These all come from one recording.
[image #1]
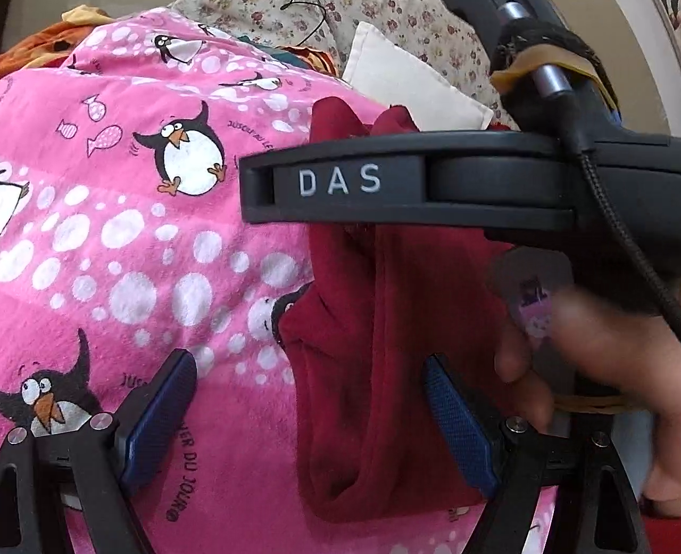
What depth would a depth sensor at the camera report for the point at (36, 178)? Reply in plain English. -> It's about 10.5 centimeters away.
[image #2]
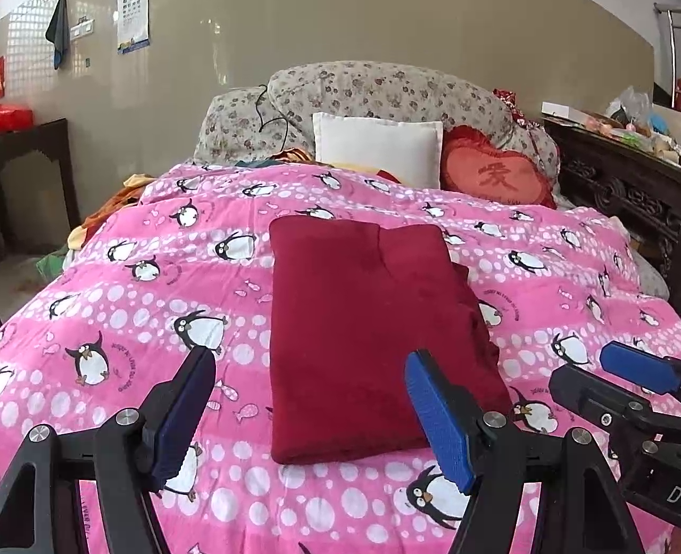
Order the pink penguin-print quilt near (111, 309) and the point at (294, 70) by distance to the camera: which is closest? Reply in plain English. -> The closer one is the pink penguin-print quilt near (111, 309).
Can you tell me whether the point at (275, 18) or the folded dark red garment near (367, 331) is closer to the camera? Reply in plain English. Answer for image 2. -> I'd say the folded dark red garment near (367, 331).
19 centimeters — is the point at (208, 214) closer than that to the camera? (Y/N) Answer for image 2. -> N
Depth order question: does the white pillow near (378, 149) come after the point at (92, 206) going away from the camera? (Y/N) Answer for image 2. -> N
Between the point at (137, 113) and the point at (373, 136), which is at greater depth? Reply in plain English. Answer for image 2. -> Farther: the point at (137, 113)
